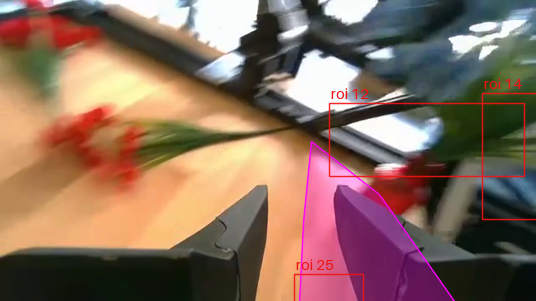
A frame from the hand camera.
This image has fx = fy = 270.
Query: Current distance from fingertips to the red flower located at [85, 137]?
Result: The gap is 298 mm.
